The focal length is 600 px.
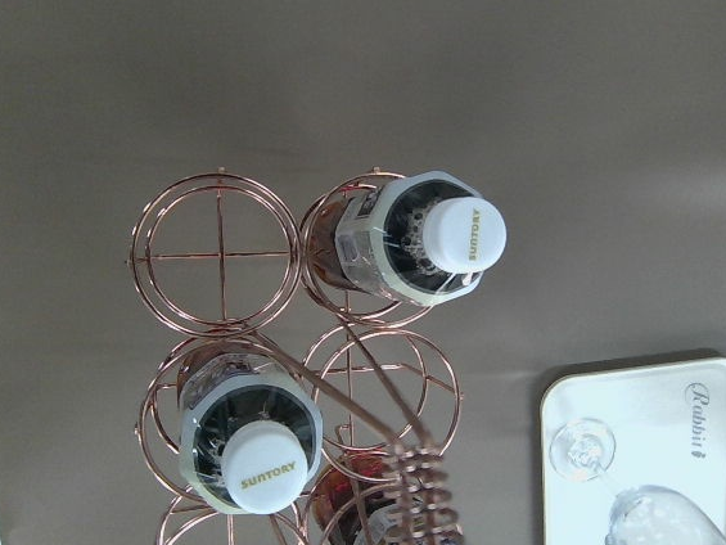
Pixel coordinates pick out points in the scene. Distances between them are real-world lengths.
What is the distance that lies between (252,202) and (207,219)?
0.040 m

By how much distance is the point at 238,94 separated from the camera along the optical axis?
0.515 m

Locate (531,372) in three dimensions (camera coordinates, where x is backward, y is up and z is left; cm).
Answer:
(-59.5, -10.0, -16.9)

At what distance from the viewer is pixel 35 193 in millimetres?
507

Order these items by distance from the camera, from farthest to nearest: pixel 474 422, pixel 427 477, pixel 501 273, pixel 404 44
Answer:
pixel 474 422 > pixel 501 273 > pixel 404 44 > pixel 427 477

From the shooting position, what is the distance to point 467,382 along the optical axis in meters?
0.584

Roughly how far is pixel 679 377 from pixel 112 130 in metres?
0.575

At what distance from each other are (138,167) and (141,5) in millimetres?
130

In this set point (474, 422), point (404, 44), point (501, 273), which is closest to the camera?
point (404, 44)

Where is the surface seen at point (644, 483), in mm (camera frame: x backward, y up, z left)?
(-614, -221, -294)

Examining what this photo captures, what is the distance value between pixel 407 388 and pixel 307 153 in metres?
0.234

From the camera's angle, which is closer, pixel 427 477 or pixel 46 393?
pixel 427 477

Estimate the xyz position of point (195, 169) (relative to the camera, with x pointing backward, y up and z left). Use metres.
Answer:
(-0.518, 0.089, 0.143)

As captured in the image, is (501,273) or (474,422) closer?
(501,273)

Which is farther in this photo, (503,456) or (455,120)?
(503,456)

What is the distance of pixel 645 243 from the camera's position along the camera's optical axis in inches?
22.75

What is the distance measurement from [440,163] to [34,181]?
346 mm

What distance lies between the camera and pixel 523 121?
0.543m

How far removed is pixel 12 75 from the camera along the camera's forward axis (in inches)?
18.95

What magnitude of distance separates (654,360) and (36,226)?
1.934 ft

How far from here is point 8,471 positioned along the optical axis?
55.4 centimetres

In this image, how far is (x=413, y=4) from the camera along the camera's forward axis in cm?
51.7

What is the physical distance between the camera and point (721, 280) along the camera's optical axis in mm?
595
